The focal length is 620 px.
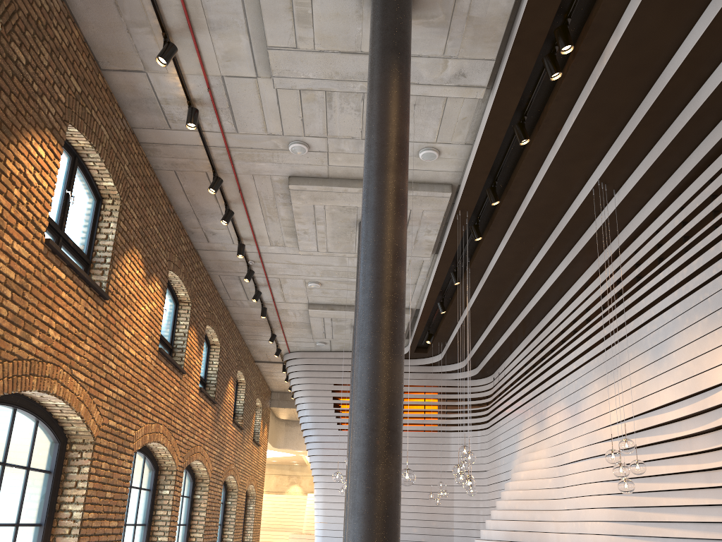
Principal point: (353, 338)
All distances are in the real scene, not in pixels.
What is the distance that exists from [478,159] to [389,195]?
350 centimetres

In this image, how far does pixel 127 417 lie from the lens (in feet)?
27.4

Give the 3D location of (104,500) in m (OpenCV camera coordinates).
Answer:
(-3.08, 2.00, 7.68)

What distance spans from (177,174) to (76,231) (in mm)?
2235

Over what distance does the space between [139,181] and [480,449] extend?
11095 millimetres

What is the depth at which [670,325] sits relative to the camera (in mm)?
7031

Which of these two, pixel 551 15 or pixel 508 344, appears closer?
pixel 551 15

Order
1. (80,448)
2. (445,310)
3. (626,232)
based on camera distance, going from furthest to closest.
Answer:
1. (445,310)
2. (626,232)
3. (80,448)

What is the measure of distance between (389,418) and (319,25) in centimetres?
397

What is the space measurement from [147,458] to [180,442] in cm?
86

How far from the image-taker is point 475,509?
15837 mm

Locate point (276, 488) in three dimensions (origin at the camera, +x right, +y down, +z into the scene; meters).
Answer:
(-4.64, 8.92, 37.10)

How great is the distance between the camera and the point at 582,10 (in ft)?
19.0

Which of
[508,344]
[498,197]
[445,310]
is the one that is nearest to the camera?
[498,197]

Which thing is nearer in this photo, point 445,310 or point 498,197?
point 498,197

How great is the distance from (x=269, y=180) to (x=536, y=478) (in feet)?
22.6

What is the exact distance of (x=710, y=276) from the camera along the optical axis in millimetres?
6285

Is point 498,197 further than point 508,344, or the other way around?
point 508,344

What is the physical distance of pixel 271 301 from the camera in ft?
46.0

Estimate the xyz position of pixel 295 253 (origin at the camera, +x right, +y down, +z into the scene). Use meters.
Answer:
(-1.07, -1.57, 11.42)

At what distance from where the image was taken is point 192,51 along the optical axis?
6602mm

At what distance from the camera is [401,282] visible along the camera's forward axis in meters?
4.77

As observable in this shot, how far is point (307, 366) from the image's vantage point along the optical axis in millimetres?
17824
